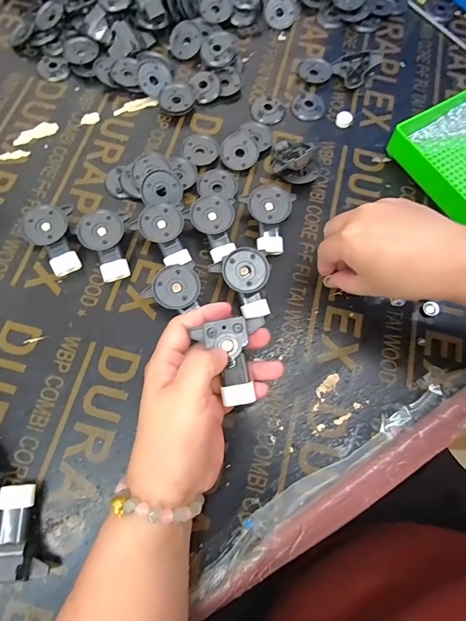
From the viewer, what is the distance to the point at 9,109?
0.437 metres

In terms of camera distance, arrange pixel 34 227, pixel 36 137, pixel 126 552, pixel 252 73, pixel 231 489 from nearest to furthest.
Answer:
pixel 126 552 → pixel 231 489 → pixel 34 227 → pixel 36 137 → pixel 252 73

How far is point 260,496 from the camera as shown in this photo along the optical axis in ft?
1.013

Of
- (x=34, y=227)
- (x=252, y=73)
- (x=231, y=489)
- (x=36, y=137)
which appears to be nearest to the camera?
(x=231, y=489)

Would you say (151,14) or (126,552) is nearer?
(126,552)

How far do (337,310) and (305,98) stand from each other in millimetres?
274

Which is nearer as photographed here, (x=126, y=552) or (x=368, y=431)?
(x=126, y=552)

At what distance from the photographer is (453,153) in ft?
1.361

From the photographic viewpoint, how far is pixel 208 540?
11.79 inches

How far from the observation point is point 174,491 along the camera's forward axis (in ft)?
0.733

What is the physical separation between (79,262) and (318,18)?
0.463 metres

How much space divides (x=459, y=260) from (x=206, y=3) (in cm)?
46.0

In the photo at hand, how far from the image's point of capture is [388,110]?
454 mm

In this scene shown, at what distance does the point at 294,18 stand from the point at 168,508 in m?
0.596

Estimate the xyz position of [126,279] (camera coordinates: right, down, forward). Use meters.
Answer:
(-0.107, -0.031, 0.370)

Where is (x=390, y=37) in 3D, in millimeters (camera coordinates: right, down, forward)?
(214, -370, 499)

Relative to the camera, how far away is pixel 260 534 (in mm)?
297

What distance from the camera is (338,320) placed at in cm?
36.3

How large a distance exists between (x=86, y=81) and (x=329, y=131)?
1.003 ft

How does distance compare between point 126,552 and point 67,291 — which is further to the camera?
point 67,291

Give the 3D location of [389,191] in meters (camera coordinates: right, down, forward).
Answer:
(0.176, -0.134, 0.415)

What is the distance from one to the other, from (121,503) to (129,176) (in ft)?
1.042

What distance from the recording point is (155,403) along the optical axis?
23.8 cm
